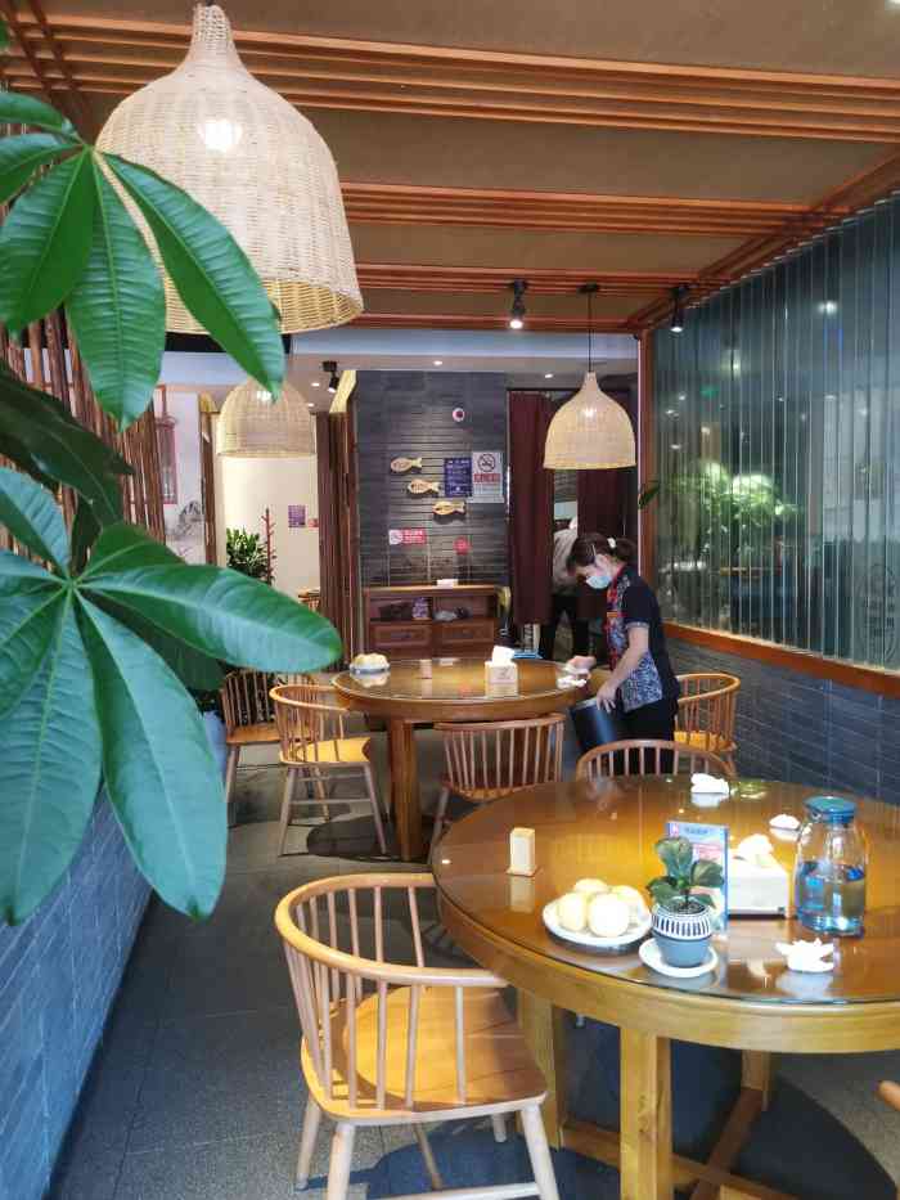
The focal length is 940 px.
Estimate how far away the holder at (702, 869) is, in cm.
160.6
